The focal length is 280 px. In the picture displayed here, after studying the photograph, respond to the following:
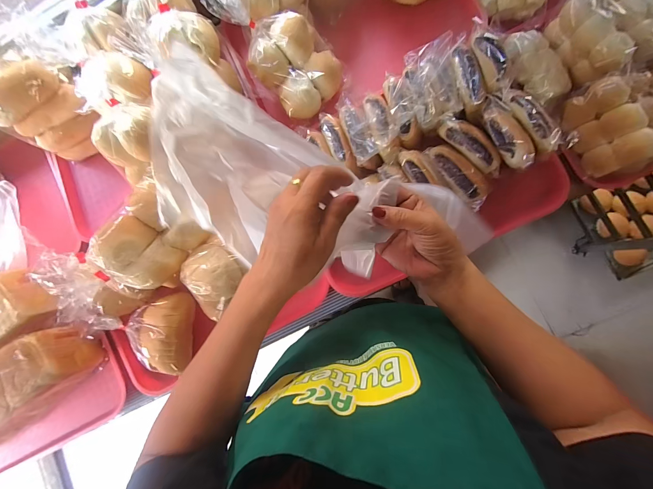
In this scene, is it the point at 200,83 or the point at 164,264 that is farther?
the point at 164,264

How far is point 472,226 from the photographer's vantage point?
0.320 metres

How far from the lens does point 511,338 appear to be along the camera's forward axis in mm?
281

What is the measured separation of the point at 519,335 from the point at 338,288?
0.270 meters

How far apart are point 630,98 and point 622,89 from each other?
17 mm

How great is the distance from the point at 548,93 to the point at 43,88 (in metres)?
0.765

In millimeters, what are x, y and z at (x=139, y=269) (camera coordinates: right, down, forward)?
(-254, 34, 381)

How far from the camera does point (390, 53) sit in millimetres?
561

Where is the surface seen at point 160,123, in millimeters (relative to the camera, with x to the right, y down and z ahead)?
(-187, -137, 317)

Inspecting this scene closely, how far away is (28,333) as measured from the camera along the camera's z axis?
1.513 feet

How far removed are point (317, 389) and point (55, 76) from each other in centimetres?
60.2

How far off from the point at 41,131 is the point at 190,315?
405 millimetres

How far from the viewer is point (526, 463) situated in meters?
0.169

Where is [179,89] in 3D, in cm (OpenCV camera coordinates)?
(-14.6, -15.4, 27.9)

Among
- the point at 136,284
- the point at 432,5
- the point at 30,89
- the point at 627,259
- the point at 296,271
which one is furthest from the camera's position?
the point at 627,259

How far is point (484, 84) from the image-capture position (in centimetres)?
42.3

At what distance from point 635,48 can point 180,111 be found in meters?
0.608

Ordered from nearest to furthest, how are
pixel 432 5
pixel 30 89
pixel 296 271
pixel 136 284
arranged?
1. pixel 296 271
2. pixel 136 284
3. pixel 30 89
4. pixel 432 5

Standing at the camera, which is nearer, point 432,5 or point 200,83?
point 200,83

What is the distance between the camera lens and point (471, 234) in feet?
1.053

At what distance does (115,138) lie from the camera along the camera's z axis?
410mm

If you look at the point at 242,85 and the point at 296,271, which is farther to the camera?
the point at 242,85

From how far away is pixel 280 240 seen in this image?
245 millimetres
